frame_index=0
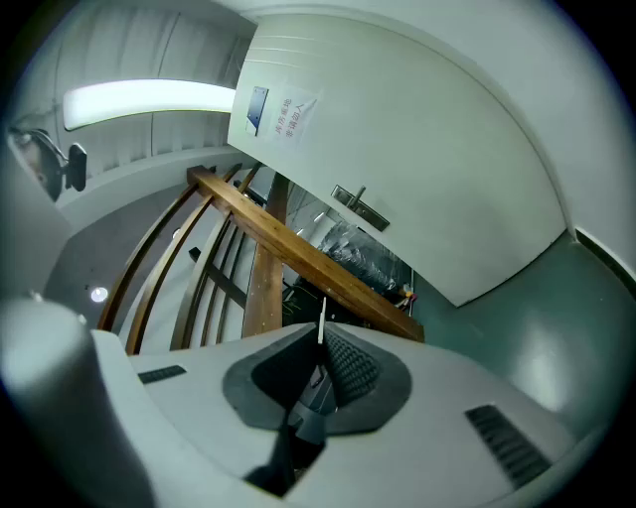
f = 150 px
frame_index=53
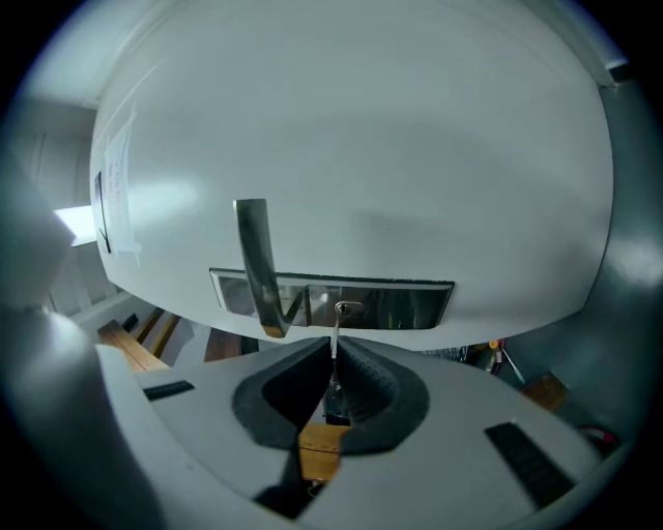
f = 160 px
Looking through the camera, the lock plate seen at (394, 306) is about 0.6 ft away.
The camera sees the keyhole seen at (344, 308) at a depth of 0.7 ft.
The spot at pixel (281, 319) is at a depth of 0.5 ft.
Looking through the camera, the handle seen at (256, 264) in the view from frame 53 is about 0.4 ft away.
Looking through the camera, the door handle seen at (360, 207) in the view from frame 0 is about 2.5 ft away.
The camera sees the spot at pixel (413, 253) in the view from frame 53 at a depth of 0.6 ft.
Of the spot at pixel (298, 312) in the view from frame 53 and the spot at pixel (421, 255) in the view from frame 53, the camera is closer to the spot at pixel (421, 255) in the view from frame 53.
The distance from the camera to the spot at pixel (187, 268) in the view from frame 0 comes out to 5.8 ft.
